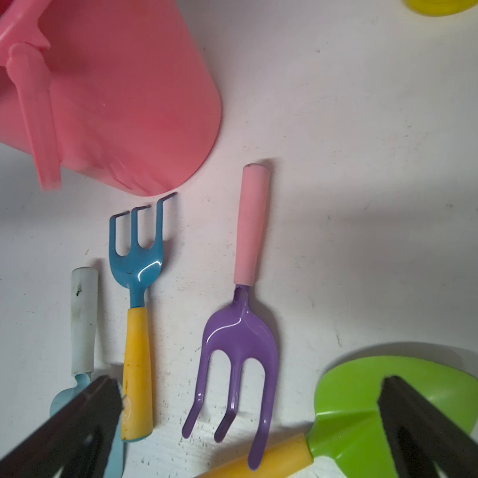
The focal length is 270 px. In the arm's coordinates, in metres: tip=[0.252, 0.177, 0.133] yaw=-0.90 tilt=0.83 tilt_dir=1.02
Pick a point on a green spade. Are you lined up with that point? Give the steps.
Green spade: pixel (348, 437)
Where the gripper would land, going straight down: (309, 356)
Offset right in the picture ~ 0.024 m
Offset up in the picture ~ -0.046 m
Picture right, in the arm's axes = (cos(yaw), sin(yaw)) = (cos(-0.90), sin(-0.90)) = (0.622, -0.783)
Picture up, in the arm's axes = (-sin(yaw), cos(yaw)) = (0.783, 0.622)
Move = offset right * picture right + offset up * picture up = 0.024 * (0.622, -0.783) + (-0.046) * (0.783, 0.622) = (-0.021, -0.047) m
Goal = tip + move = (0.252, 0.177) + (-0.021, -0.047) = (0.231, 0.130) m
Distance to move = sqrt((-0.021)**2 + (-0.047)**2) = 0.051 m
Lined up (within 0.02 m)? 0.051 >= 0.02, so no
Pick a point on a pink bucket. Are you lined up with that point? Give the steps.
Pink bucket: pixel (85, 83)
Where the gripper would land, going straight down: (309, 356)
Offset right in the picture ~ -0.102 m
Offset up in the picture ~ 0.150 m
Picture right, in the arm's axes = (cos(yaw), sin(yaw)) = (cos(-0.90), sin(-0.90)) = (0.622, -0.783)
Picture up, in the arm's axes = (-sin(yaw), cos(yaw)) = (0.783, 0.622)
Move = offset right * picture right + offset up * picture up = -0.102 * (0.622, -0.783) + 0.150 * (0.783, 0.622) = (0.054, 0.173) m
Goal = tip + move = (0.252, 0.177) + (0.054, 0.173) = (0.306, 0.350) m
Distance to move = sqrt(0.054**2 + 0.173**2) = 0.181 m
Lined up (within 0.02 m)? 0.181 >= 0.02, so no
